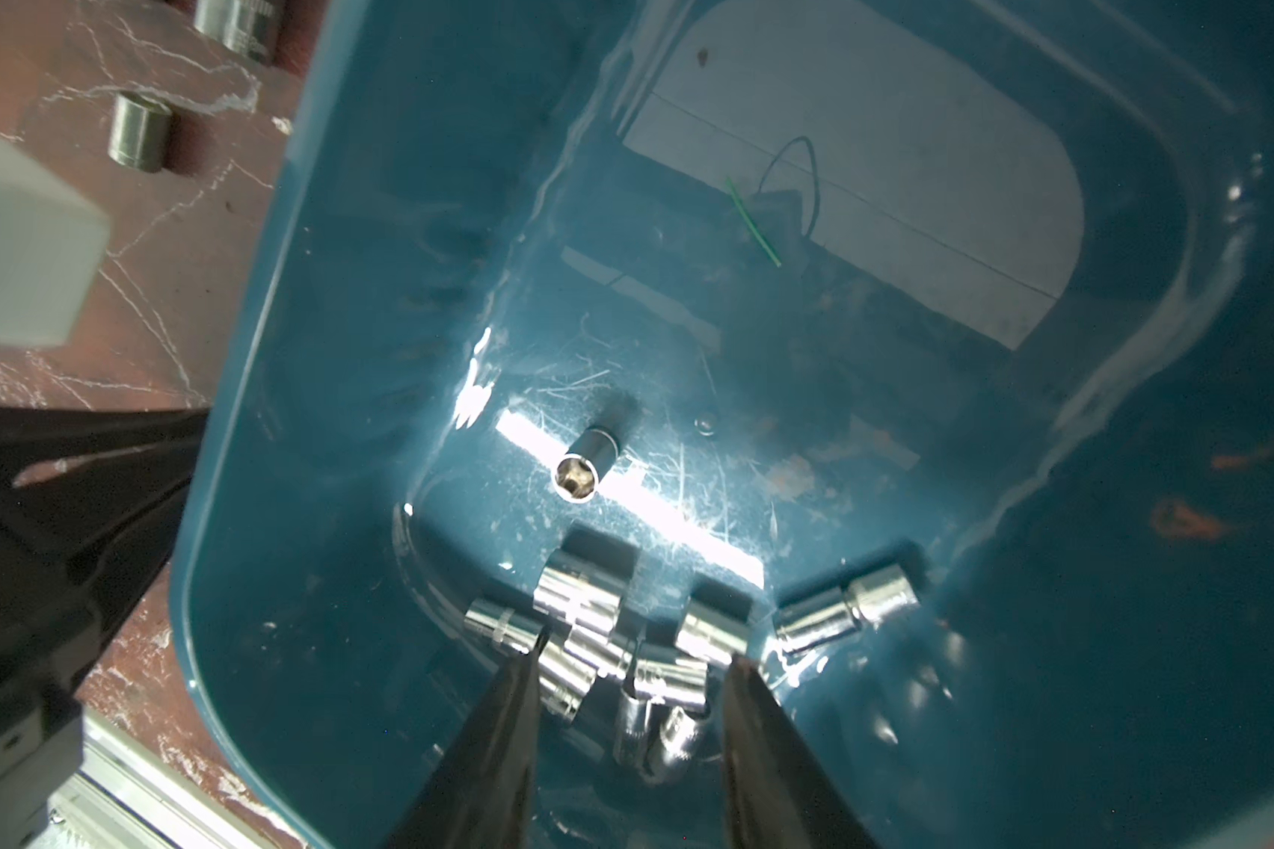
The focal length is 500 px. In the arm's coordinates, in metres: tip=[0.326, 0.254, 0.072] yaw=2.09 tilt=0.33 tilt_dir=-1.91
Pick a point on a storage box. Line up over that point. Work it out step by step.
Storage box: at (354, 261)
Going straight down, the gripper lands at: (669, 533)
Offset right in the image ≈ -0.057 m
Offset up in the image ≈ 0.072 m
Image right, in the arm's axes = (cos(yaw), sin(yaw)) = (cos(2.09), sin(2.09)) = (-0.496, 0.868)
Image up, in the arm's axes = (-sin(yaw), cos(yaw)) = (-0.868, -0.496)
Move = offset right × image right + offset up × image up = -0.057 × (-0.496, 0.868) + 0.072 × (-0.868, -0.496) = (-0.034, -0.085) m
Target = tip + move = (0.326, 0.254) + (-0.034, -0.085) = (0.292, 0.169) m
Distance to move = √((-0.034)² + (-0.085)²) = 0.092 m
Lined up already (within 0.02 m)? 0.092 ≥ 0.02, so no
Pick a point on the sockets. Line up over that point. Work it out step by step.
Sockets: at (582, 596)
Going straight down, the gripper lands at: (669, 533)
Offset right in the image ≈ -0.022 m
Offset up in the image ≈ -0.015 m
Image right, in the arm's axes = (cos(yaw), sin(yaw)) = (cos(2.09), sin(2.09)) = (-0.496, 0.868)
Image up, in the arm's axes = (-sin(yaw), cos(yaw)) = (-0.868, -0.496)
Move = offset right × image right + offset up × image up = -0.022 × (-0.496, 0.868) + (-0.015) × (-0.868, -0.496) = (0.024, -0.012) m
Target = tip + move = (0.326, 0.254) + (0.024, -0.012) = (0.350, 0.242) m
Distance to move = √(0.024² + (-0.012)²) = 0.027 m
Lined up already (within 0.02 m)? 0.027 ≥ 0.02, so no
